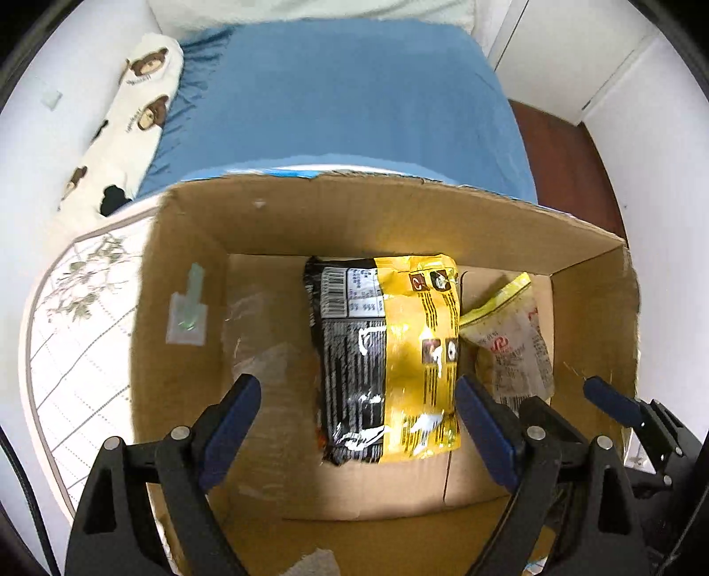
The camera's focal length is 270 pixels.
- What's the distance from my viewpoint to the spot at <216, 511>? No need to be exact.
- around 6 inches
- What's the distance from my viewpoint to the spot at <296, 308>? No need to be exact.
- around 8 inches
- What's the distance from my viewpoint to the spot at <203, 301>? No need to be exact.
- around 7 inches
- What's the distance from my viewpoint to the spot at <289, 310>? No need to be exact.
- around 8 inches
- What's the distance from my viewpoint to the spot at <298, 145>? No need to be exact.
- around 25 inches
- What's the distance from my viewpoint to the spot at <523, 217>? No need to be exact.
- around 5 inches
